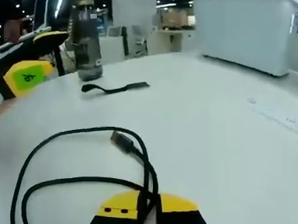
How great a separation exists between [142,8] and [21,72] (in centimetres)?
495.9

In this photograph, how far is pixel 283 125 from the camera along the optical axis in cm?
19.8

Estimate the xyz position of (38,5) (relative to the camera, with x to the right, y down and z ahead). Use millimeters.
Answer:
(-549, -525, 539)

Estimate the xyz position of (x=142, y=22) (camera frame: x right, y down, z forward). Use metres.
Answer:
(-0.205, -2.585, 4.234)

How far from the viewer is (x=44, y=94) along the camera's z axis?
0.363 m

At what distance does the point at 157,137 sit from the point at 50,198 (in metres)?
0.141

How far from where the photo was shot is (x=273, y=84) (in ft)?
1.172

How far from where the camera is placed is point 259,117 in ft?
0.735

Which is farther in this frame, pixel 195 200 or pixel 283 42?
pixel 283 42

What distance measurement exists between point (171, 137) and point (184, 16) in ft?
14.278

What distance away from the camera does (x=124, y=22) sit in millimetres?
4146

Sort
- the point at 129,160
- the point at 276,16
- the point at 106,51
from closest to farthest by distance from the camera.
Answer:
the point at 129,160 → the point at 276,16 → the point at 106,51

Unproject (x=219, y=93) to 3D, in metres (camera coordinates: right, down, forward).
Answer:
(0.140, -0.037, 0.306)

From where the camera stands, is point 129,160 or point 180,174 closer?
point 180,174

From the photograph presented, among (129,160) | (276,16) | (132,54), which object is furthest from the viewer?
(132,54)

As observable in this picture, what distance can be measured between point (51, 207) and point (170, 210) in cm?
11.2

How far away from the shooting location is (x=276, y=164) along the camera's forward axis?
13.8cm

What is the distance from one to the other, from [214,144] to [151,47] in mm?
3765

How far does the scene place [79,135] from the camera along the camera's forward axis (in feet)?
0.692

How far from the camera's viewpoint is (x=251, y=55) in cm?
44.8

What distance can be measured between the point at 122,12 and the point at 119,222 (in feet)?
16.195

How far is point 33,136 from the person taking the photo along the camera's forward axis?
0.209m

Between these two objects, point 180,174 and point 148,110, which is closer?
point 180,174
